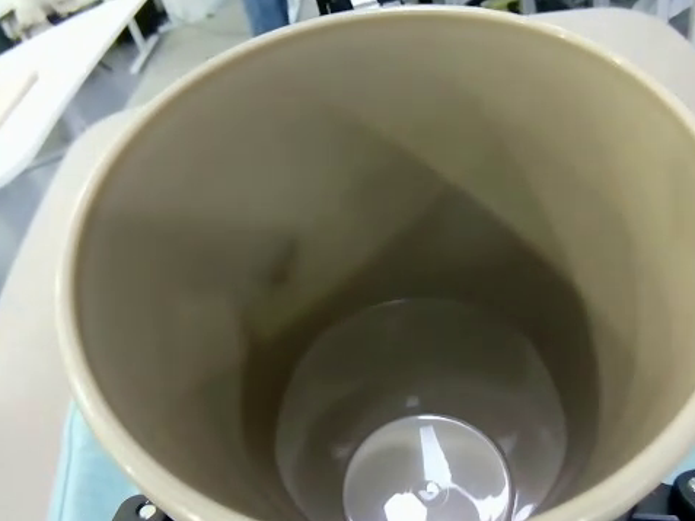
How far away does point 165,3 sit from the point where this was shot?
Measured from the camera, point 165,3 is 274.6 cm away.
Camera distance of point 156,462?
The distance between the lens and point 156,462 is 6.4 cm.
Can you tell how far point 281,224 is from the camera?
From the viewpoint of this photo, point 281,224 is 13.3 cm away.
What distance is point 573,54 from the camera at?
The camera is separated from point 573,54 by 9.8 cm.
